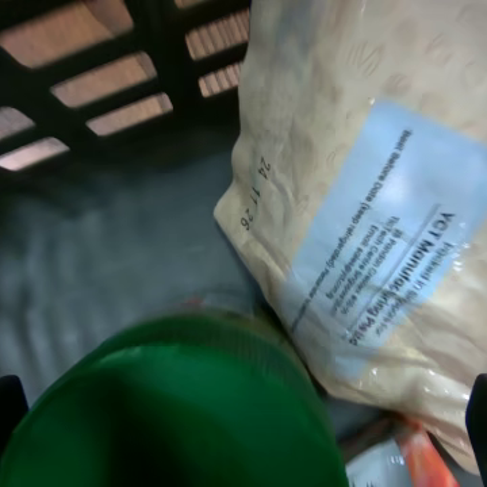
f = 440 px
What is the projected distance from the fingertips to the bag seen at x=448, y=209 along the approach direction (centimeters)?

roughly 1.8 cm

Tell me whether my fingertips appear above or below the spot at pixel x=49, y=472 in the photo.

above

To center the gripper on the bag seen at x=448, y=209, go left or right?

right

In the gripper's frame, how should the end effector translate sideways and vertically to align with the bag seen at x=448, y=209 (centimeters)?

right 4.4 cm, then up 3.7 cm

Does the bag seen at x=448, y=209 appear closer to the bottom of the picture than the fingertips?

no

